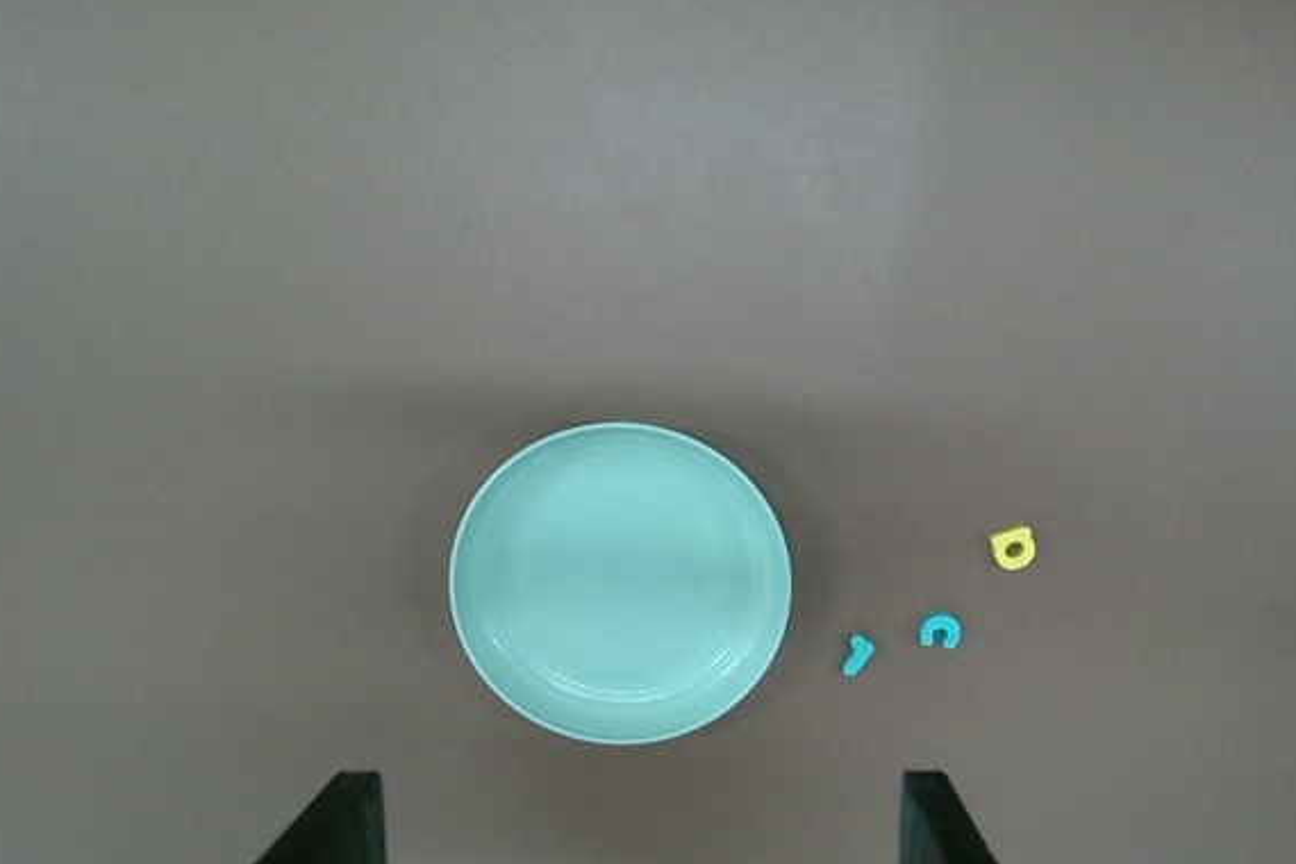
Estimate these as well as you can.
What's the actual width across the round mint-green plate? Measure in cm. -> 19.7 centimeters
